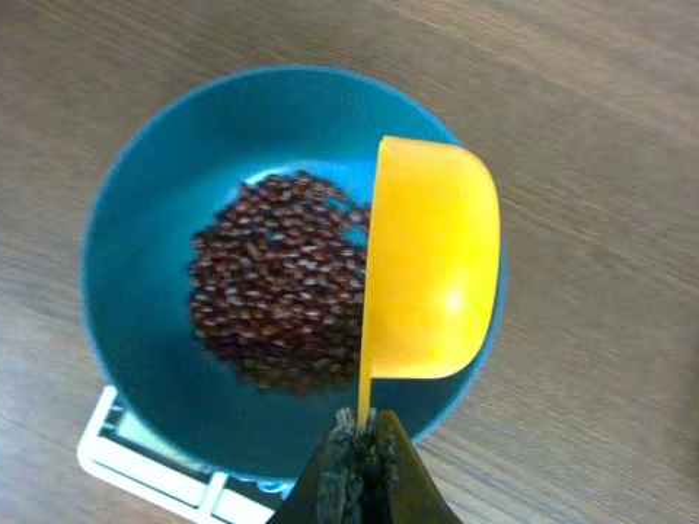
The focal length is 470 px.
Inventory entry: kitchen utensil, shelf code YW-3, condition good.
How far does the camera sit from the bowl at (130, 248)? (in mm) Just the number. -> 213
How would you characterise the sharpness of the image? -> Somewhat soft and blurry
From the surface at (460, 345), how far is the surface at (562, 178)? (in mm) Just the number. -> 247
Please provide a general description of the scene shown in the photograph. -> A blue bowl containing a pile of dark reddish-brown beans is viewed from above on a brown wood-grain surface. A yellow scoop is held over the bowl by a dark gripper. Part of a white object is visible beneath the edge of the bowl.
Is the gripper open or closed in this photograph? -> Closed on a handle
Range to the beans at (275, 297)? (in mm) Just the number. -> 245
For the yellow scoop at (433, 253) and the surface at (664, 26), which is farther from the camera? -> surface at (664, 26)
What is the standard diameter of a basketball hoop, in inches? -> 18 inches
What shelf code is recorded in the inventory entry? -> The recorded shelf code is YW-3.
